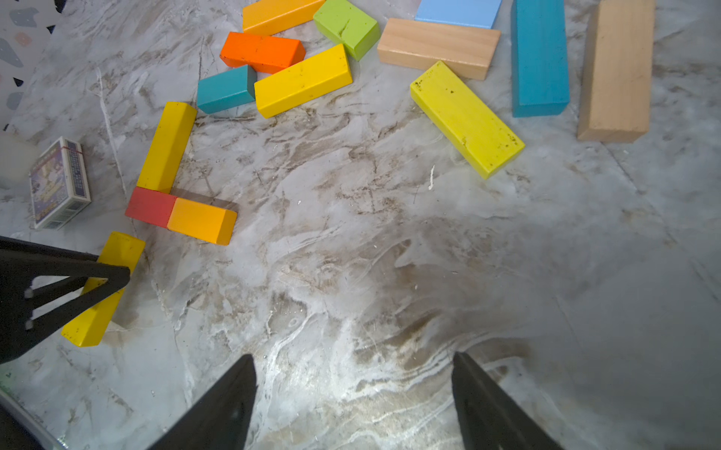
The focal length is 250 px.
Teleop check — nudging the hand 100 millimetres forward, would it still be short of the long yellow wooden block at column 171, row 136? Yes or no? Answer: yes
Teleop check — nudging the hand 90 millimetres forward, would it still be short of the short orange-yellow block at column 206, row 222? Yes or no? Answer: yes
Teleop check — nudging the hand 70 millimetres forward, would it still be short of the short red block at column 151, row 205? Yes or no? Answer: yes
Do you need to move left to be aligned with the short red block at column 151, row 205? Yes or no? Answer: yes
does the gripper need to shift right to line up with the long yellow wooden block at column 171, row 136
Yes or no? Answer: no
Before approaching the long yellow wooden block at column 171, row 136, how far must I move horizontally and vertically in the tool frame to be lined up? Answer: left: 189 millimetres, then up: 47 millimetres
